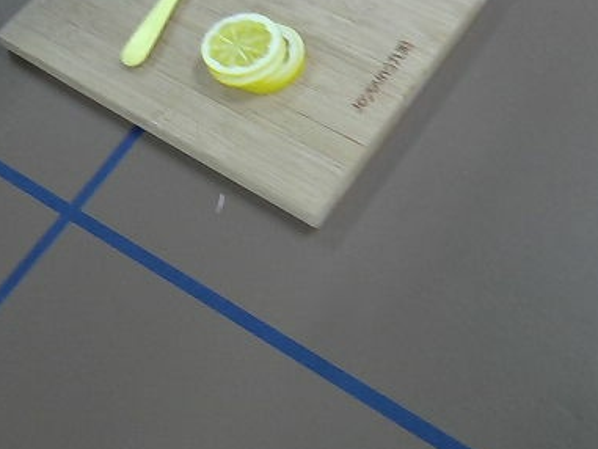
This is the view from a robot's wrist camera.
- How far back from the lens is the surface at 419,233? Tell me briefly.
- The surface at 419,233 sits about 47.1 cm away.
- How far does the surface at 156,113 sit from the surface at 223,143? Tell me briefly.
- 6.2 cm or so.
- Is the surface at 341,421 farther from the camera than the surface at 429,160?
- No.
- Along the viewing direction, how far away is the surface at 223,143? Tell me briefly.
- About 51.2 cm from the camera.
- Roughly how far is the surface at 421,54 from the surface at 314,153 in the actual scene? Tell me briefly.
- Somewhere around 11.0 cm.
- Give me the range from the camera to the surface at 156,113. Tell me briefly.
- Looks like 53.5 cm.
